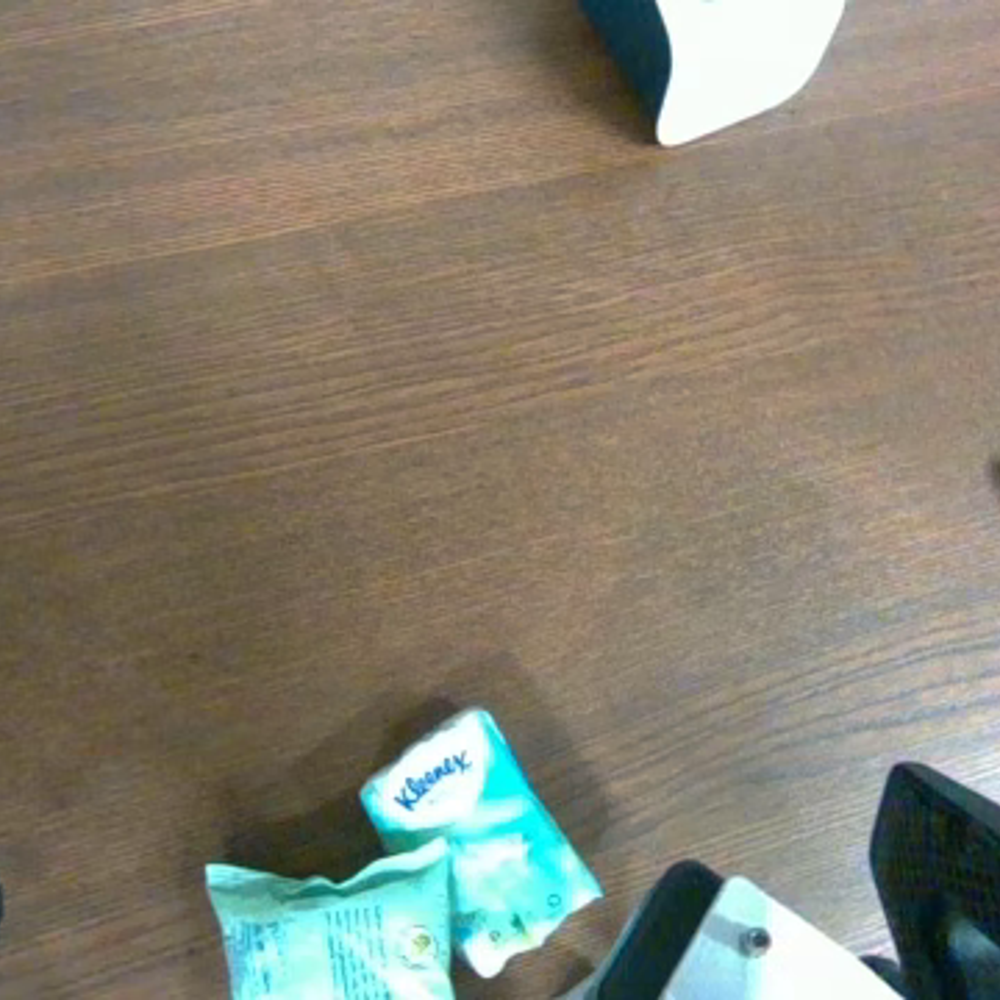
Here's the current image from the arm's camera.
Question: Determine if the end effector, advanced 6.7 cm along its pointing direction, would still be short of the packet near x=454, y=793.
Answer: yes

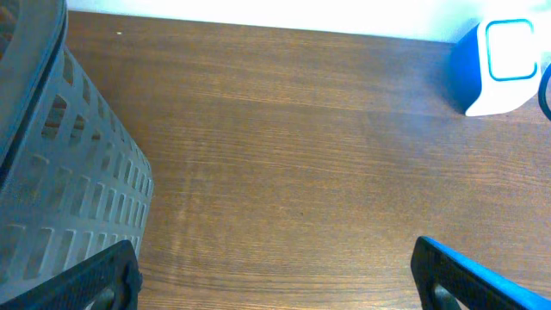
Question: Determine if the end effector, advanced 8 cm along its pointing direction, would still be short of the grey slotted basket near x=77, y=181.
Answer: yes

